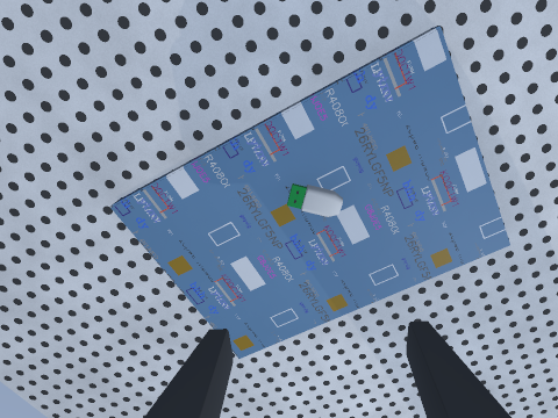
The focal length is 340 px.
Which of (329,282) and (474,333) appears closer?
(329,282)

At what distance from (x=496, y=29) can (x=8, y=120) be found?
0.287 meters

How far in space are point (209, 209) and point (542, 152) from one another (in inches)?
8.53

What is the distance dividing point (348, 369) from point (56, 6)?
31.8 cm

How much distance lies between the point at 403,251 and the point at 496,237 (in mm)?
63

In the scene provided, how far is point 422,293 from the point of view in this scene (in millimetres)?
253

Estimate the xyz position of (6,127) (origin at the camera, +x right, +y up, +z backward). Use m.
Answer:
(-0.161, 0.049, -0.222)

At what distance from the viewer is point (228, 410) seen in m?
0.318

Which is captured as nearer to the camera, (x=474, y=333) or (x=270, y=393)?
(x=474, y=333)

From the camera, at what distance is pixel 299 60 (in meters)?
0.193

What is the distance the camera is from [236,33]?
0.624ft

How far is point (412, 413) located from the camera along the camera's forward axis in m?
0.310

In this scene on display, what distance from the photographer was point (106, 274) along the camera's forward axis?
10.35 inches

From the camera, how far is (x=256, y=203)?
218mm

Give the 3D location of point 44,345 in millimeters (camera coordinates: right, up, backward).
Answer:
(-186, -110, -295)

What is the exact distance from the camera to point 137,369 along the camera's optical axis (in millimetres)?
302
